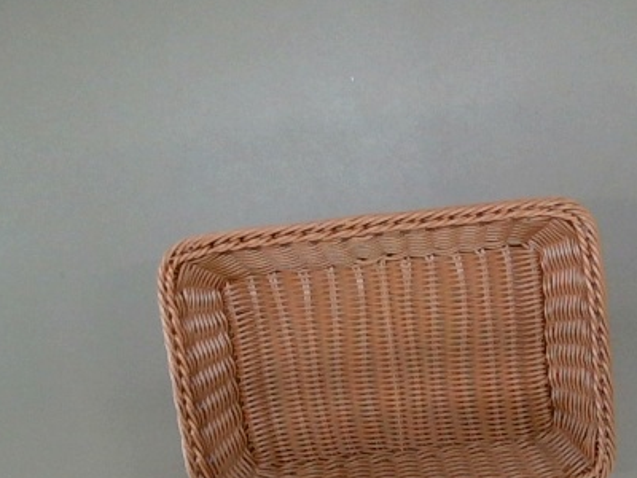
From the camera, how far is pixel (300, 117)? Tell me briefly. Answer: Looking through the camera, pixel (300, 117) is about 538 mm away.
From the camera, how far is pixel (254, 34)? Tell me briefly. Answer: Looking through the camera, pixel (254, 34) is about 541 mm away.
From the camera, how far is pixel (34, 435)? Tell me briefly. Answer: Looking through the camera, pixel (34, 435) is about 566 mm away.
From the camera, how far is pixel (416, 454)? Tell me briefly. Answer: Looking through the camera, pixel (416, 454) is about 520 mm away.
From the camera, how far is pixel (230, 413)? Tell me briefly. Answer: Looking through the camera, pixel (230, 413) is about 528 mm away.
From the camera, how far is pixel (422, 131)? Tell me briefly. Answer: Looking through the camera, pixel (422, 131) is about 528 mm away.
